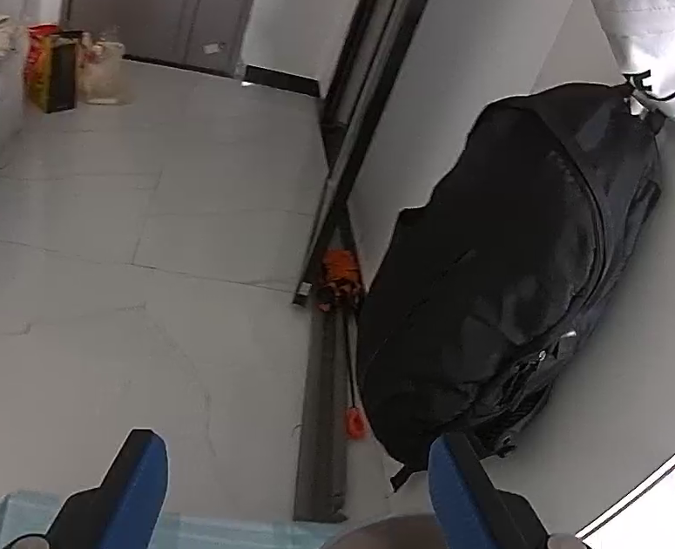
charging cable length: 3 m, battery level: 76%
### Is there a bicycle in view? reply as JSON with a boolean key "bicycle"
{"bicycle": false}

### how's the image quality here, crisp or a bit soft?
A bit soft and grainy

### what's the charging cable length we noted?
3 m

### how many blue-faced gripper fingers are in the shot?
There are two blue-faced gripper fingers.

### How much farther into the scene does the surface at <77, 318> lie than the surface at <658, 542>? No need to be exact.
0.52m

